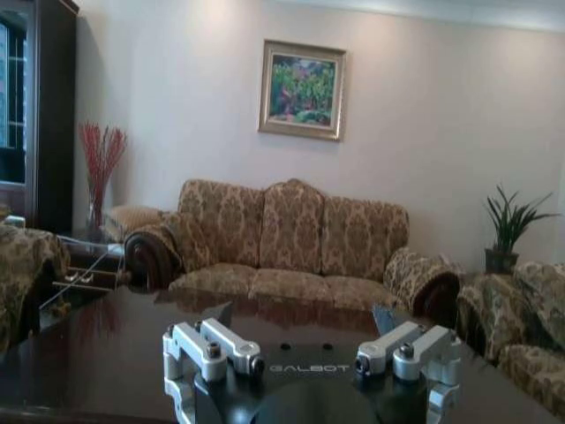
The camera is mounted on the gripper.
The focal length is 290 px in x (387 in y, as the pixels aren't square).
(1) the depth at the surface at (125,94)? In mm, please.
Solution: About 2801 mm.
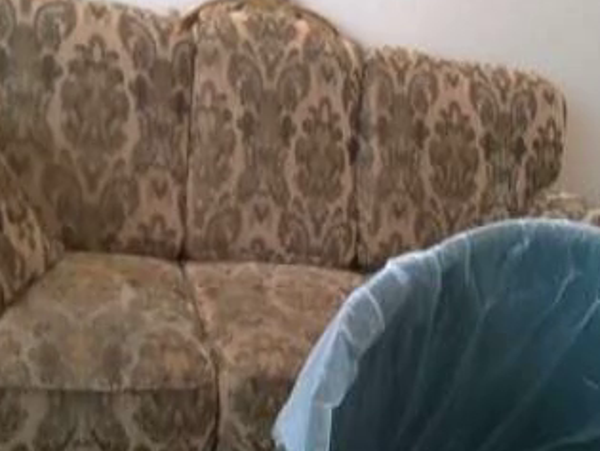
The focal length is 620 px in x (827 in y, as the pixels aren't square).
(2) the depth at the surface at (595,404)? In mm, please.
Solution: About 301 mm.
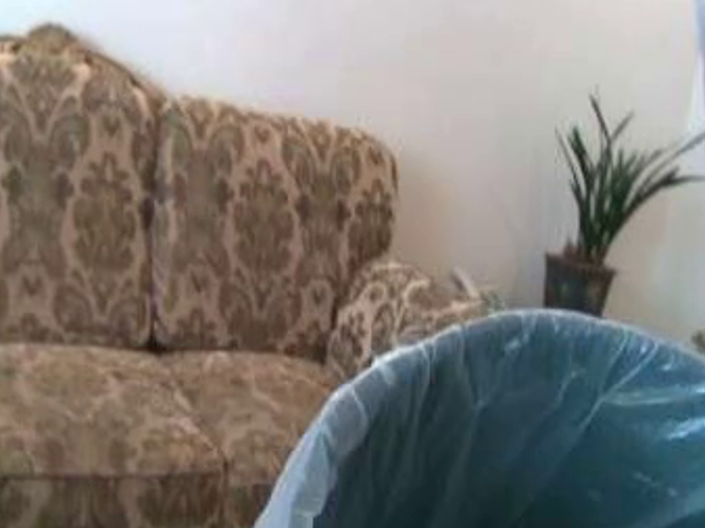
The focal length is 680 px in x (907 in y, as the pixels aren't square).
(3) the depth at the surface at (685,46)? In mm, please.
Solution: About 2971 mm.
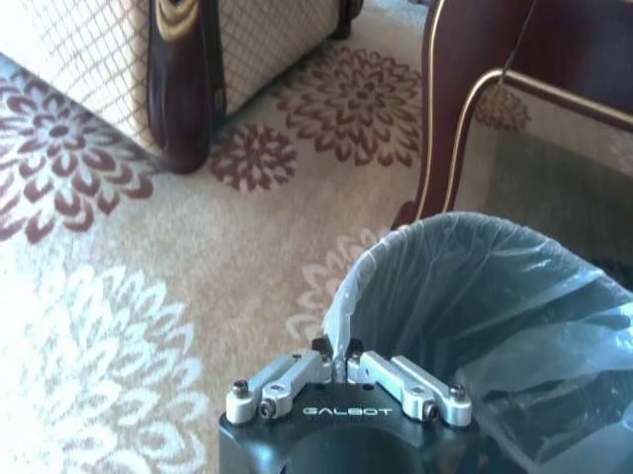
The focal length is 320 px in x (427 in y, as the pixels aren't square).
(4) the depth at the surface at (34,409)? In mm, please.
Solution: About 437 mm.
